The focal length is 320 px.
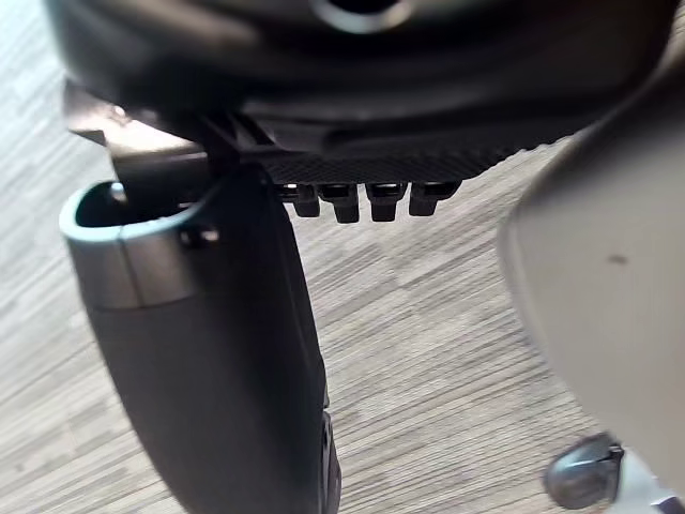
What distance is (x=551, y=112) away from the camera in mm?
45

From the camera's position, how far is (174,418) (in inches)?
1.79

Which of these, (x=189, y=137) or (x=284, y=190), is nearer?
(x=189, y=137)

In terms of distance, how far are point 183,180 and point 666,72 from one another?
124mm

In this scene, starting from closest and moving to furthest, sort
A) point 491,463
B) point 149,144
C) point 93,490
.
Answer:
point 149,144
point 491,463
point 93,490

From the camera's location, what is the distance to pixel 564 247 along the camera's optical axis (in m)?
0.175

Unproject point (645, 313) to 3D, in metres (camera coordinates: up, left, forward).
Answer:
(-0.024, -0.140, 0.151)

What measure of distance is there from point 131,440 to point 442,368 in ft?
2.668

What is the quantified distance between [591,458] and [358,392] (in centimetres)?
39.1

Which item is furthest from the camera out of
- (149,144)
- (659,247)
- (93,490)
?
(93,490)

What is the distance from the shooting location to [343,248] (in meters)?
0.695

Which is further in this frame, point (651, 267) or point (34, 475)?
point (34, 475)

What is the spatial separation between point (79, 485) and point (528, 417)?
1149 millimetres

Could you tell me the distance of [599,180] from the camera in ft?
0.482

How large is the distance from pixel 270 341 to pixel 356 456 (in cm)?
68.3

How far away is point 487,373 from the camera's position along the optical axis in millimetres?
574

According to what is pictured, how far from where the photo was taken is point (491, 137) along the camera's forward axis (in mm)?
49

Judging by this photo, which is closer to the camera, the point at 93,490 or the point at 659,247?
the point at 659,247

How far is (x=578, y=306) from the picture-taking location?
180 mm

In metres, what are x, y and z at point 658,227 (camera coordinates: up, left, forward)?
(0.014, -0.127, 0.131)

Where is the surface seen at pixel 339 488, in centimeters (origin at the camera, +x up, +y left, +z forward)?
(-7.7, 0.4, 11.0)

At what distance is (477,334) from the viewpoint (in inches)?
23.13

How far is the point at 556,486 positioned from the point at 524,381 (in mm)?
164
